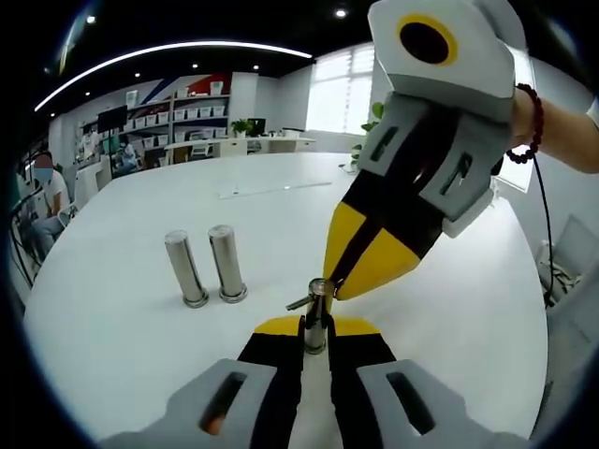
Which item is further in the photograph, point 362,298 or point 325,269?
point 362,298

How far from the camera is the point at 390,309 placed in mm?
163

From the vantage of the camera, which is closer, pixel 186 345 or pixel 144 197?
pixel 186 345

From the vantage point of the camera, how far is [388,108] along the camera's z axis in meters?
0.101

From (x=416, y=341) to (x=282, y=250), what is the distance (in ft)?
0.576

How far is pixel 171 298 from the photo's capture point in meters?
0.142

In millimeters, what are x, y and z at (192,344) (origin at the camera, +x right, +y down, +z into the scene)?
(-90, 88, 109)

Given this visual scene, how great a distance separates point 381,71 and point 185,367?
3.430m

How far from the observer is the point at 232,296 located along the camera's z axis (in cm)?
15.5

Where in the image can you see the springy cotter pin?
(297, 302)

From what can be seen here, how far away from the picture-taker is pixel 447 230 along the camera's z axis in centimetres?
7.5

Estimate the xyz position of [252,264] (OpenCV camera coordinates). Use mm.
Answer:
(-65, 39, 204)

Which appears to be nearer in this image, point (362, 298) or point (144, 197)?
point (362, 298)

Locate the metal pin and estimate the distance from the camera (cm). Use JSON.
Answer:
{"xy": [317, 318], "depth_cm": 10.6}

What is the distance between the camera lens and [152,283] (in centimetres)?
15.0

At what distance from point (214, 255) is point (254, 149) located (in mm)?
4497

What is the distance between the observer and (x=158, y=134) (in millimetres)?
3249

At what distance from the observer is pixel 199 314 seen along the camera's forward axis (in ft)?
0.446

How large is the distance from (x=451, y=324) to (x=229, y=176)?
59.0cm
